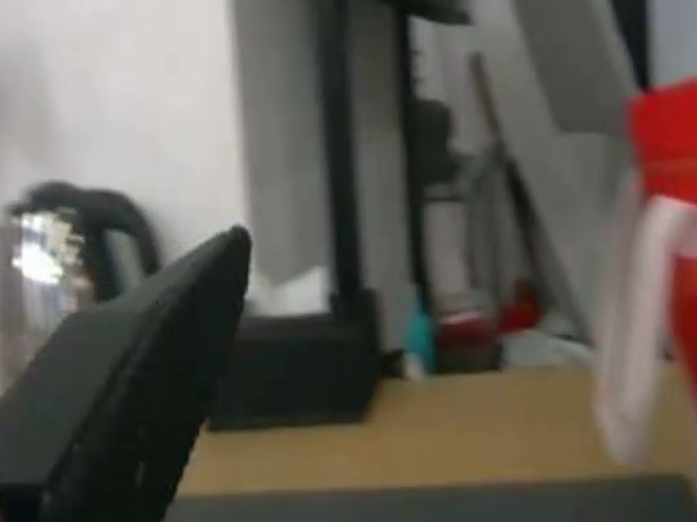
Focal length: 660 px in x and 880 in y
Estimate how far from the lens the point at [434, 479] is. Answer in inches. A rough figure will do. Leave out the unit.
26

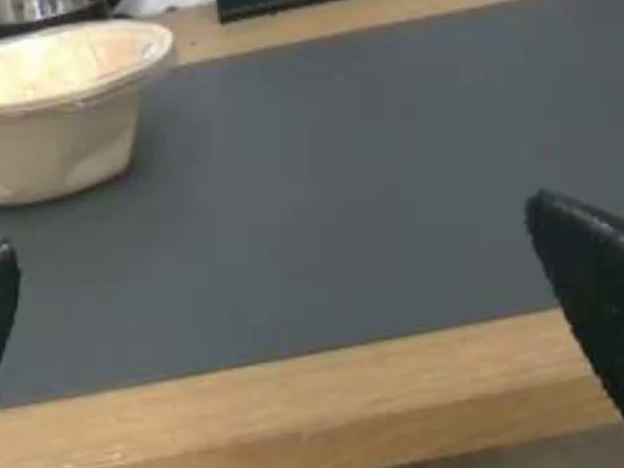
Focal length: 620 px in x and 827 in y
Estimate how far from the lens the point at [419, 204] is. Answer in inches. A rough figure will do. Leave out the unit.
13

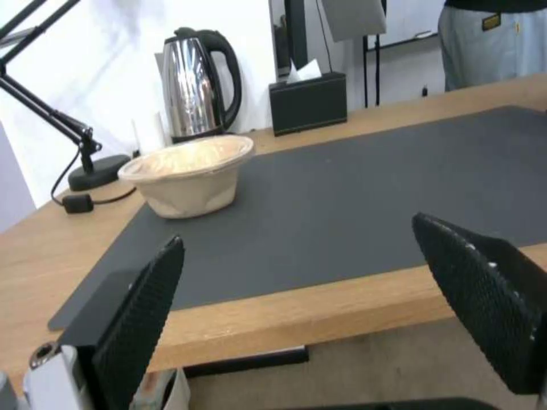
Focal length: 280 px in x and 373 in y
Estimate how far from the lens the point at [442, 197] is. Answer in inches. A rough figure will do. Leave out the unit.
13

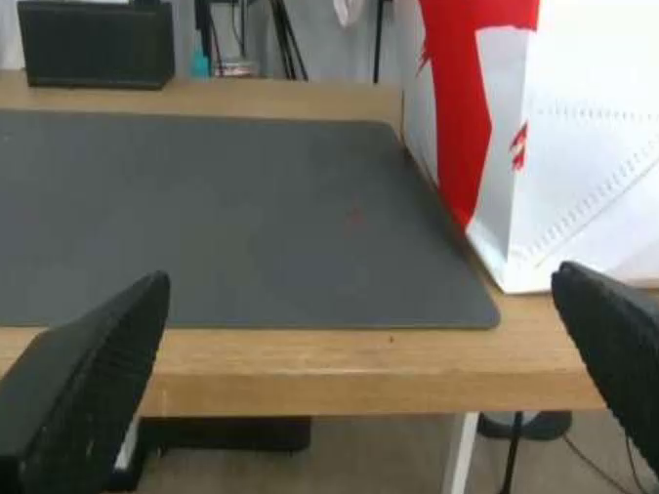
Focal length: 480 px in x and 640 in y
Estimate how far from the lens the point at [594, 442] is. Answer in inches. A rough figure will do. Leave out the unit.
57

